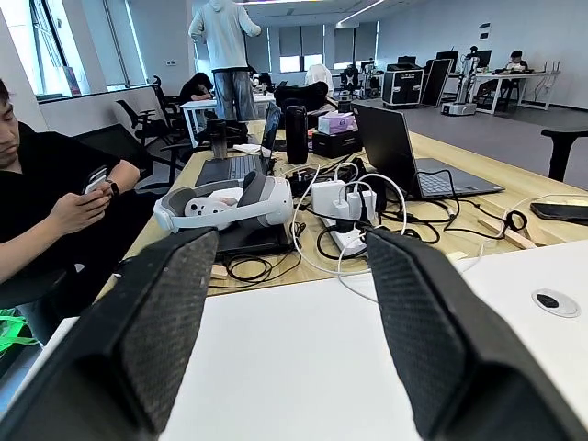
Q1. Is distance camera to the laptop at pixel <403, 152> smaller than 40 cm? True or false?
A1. False

